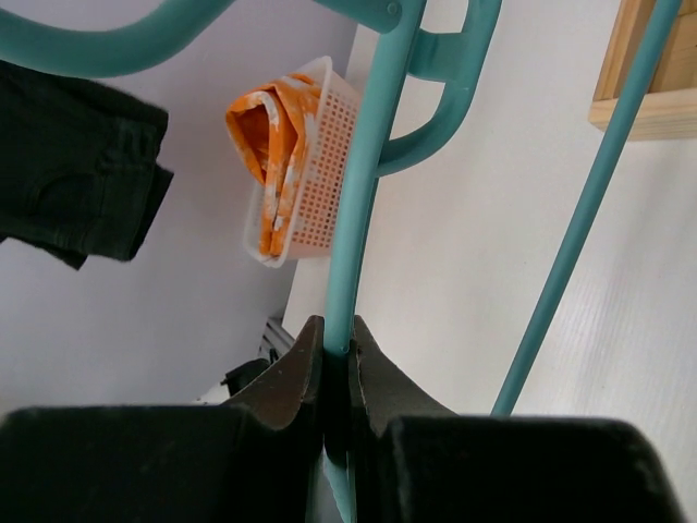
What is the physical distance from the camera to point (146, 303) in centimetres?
83.8

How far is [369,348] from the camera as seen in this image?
11.1cm

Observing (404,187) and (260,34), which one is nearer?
(404,187)

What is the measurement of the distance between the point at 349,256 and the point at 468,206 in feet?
1.38

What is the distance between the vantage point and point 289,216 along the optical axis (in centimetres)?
65.7

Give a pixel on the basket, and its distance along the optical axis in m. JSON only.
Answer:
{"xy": [327, 147], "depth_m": 0.671}

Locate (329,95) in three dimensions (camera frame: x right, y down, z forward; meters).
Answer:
(-0.029, -0.259, 0.649)

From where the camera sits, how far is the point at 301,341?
4.58 inches

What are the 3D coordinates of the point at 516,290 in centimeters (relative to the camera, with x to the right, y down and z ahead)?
(16.4, 2.5, 41.6)

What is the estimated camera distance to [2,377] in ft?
2.45

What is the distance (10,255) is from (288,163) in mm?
510

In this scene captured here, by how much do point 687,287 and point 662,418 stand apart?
94 millimetres

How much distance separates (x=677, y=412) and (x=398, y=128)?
497mm

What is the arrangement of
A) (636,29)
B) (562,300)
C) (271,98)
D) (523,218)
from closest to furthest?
(636,29) → (562,300) → (523,218) → (271,98)

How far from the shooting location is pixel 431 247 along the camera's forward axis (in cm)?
53.3

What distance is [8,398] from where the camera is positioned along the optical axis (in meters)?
0.76

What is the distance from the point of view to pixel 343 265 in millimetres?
102

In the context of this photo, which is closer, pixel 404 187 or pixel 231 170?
pixel 404 187

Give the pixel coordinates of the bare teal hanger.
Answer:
(366,207)
